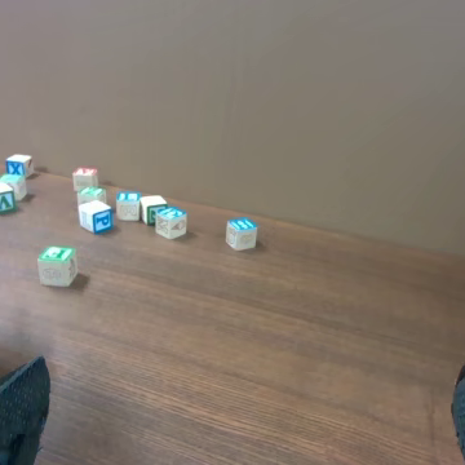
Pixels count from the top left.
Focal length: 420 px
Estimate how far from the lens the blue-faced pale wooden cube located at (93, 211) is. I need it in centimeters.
54.1
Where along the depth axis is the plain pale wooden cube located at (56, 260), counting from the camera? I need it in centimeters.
42.4
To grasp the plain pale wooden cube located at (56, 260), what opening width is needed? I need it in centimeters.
3.7
